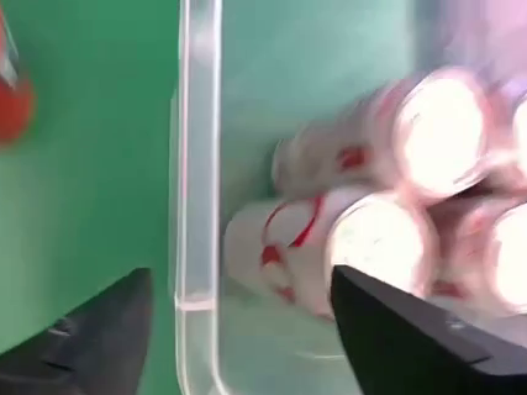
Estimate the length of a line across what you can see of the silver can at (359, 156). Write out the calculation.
Real size ≈ 12.0 cm
Edge pixels: (274, 181), (488, 120)
Apparent size = √((488 - 274)² + (181 - 120)²) = 223 px
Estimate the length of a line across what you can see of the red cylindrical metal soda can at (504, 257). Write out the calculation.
Real size ≈ 5.7 cm
Edge pixels: (504, 198), (504, 315)
Apparent size = 315 - 198 = 117 px
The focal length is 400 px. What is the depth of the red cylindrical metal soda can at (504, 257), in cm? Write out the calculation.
Depth = focal length × real size / apparent size = 400 × 5.7 / 117 = 19.5 cm
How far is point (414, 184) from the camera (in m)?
0.173
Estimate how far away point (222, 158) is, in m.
0.279
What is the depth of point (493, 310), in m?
0.197
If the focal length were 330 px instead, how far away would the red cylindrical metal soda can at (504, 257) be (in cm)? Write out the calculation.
Depth = focal length × real size / apparent size = 330 × 5.7 / 117 = 16.1 cm
